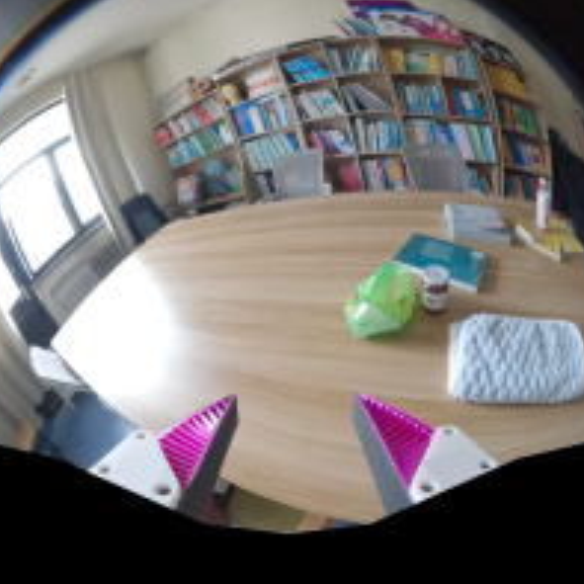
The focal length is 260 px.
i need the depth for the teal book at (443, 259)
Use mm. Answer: Approximately 585 mm
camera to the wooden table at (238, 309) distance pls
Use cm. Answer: Approximately 68.3 cm
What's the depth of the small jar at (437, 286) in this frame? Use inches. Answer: Approximately 17.4 in
